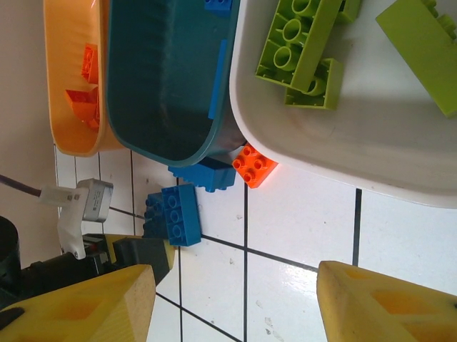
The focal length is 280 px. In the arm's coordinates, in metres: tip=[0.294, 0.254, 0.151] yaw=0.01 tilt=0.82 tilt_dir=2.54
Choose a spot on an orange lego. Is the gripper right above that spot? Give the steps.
Orange lego: at (253, 165)
Where the gripper would land: (364, 215)
Error right in the picture: about -0.085 m
Error up in the picture: about 0.037 m
Picture right, in the arm's axes = (cos(yaw), sin(yaw)) = (cos(0.01), sin(0.01)) = (1.000, 0.010)
Picture up, in the arm's axes = (-sin(yaw), cos(yaw)) = (-0.010, 1.000)
Move = error right * picture right + error up * picture up = -0.085 * (1.000, 0.010) + 0.037 * (-0.010, 1.000) = (-0.085, 0.036) m
New position = tip + move = (0.294, 0.254) + (-0.085, 0.036) = (0.209, 0.290) m
Distance to move = sqrt((-0.085)^2 + 0.036^2) = 0.092 m
Lined up (within 0.02 m)? 0.092 >= 0.02, so no
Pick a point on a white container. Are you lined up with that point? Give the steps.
White container: at (388, 142)
Where the gripper would land: (364, 215)
Error right in the picture: about 0.014 m
Error up in the picture: about 0.050 m
Picture right, in the arm's axes = (cos(yaw), sin(yaw)) = (cos(0.01), sin(0.01)) = (1.000, 0.010)
Picture up, in the arm's axes = (-sin(yaw), cos(yaw)) = (-0.010, 1.000)
Move = error right * picture right + error up * picture up = 0.014 * (1.000, 0.010) + 0.050 * (-0.010, 1.000) = (0.013, 0.050) m
New position = tip + move = (0.294, 0.254) + (0.013, 0.050) = (0.307, 0.304) m
Distance to move = sqrt(0.013^2 + 0.050^2) = 0.052 m
Lined up (within 0.02 m)? 0.052 >= 0.02, so no
